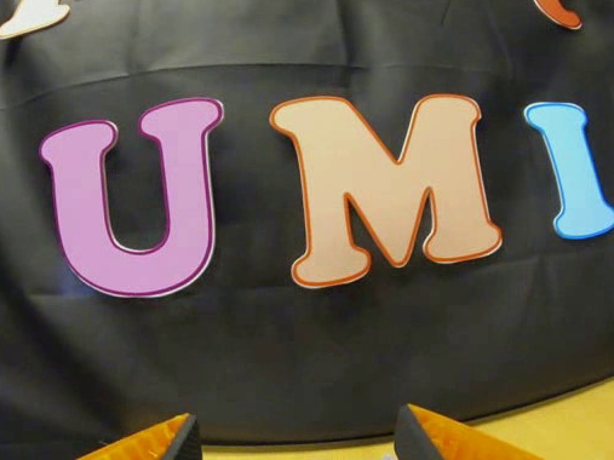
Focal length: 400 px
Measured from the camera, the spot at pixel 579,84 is 0.640 meters away.
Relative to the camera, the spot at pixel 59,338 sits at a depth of 0.529 meters.
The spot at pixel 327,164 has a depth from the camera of 0.570 meters.
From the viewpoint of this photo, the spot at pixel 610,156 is 0.618 meters away.
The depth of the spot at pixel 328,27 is 0.596 meters.
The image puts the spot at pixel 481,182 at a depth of 0.580 meters.
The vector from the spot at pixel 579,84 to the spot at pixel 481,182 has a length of 0.427 meters.
